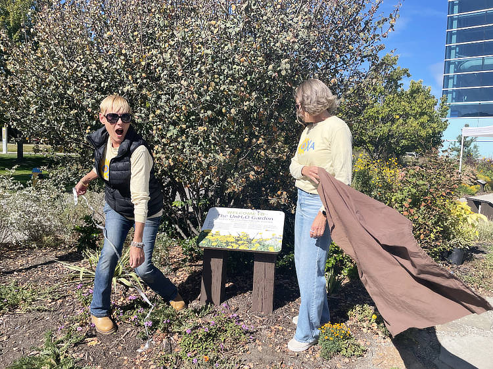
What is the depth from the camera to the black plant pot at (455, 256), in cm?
539.5
